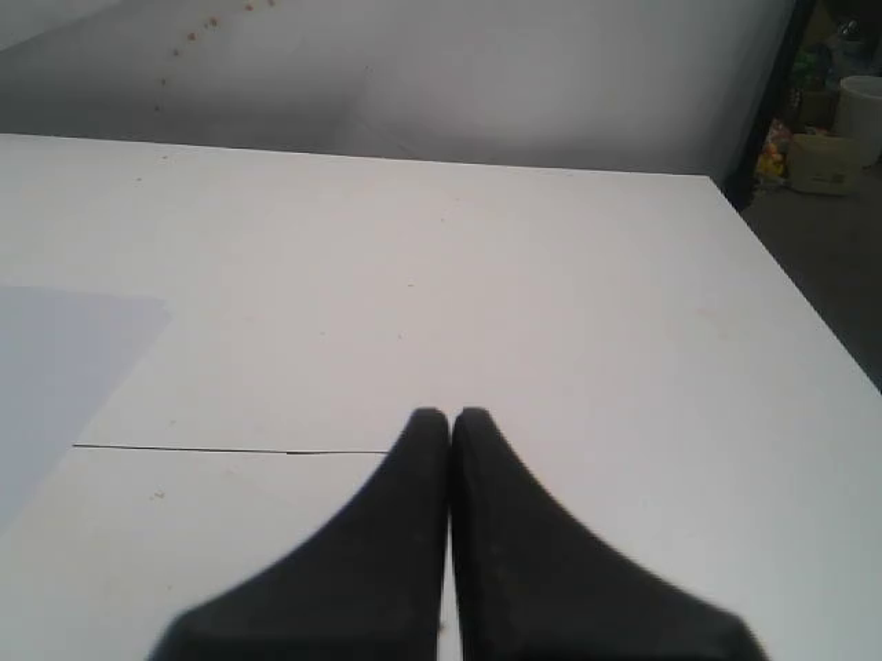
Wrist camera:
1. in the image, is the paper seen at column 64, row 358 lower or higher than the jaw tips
higher
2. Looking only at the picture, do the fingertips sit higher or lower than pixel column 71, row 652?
higher
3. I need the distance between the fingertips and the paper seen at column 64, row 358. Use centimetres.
34.9 cm
